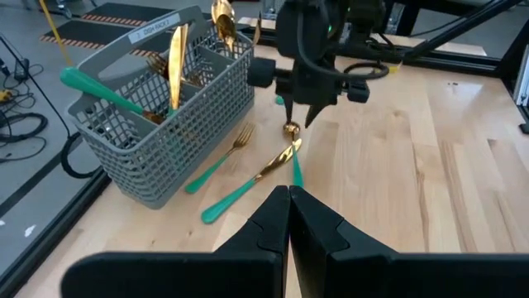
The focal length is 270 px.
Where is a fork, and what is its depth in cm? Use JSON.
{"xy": [193, 186], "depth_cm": 43.1}
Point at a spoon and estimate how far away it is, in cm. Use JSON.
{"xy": [291, 127], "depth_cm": 51.9}
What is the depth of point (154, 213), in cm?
40.1
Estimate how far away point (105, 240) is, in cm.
37.4
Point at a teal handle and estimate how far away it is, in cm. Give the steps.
Location: (216, 210)
Endpoints: (202, 221), (255, 183)
Size in the image = sqrt((255 - 202)^2 + (221 - 183)^2) = 65 px
True size: about 10.1 cm
Distance = focal length * true size / size in the image = 270 * 10.1 / 65 = 42.0 cm
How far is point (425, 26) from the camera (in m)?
1.275
